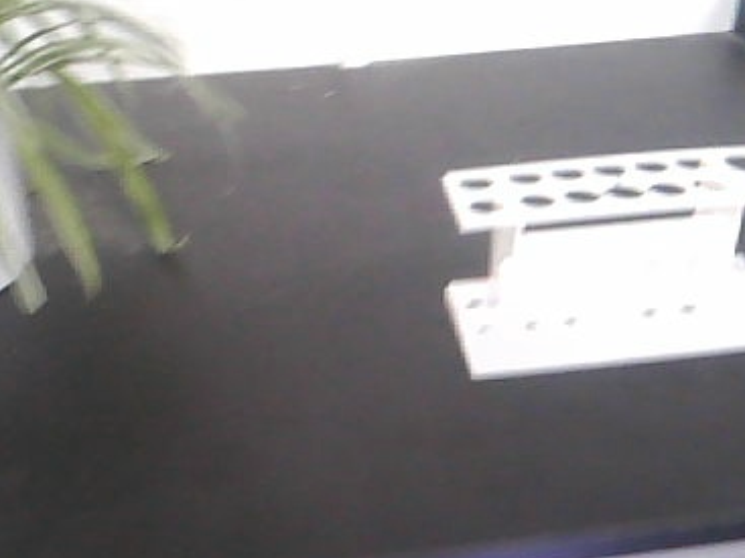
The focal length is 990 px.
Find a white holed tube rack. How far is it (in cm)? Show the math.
Location: (616, 268)
Edge pixels: (618, 154), (640, 362)
Size in pixels = √((640 − 618)² + (362 − 154)²) = 209 px
Real size ≈ 13.8 cm
Distance = focal length × real size / size in pixels = 990 × 13.8 / 209 = 65.4 cm
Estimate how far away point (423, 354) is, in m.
0.653
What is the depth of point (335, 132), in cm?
93.8
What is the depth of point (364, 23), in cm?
105.7
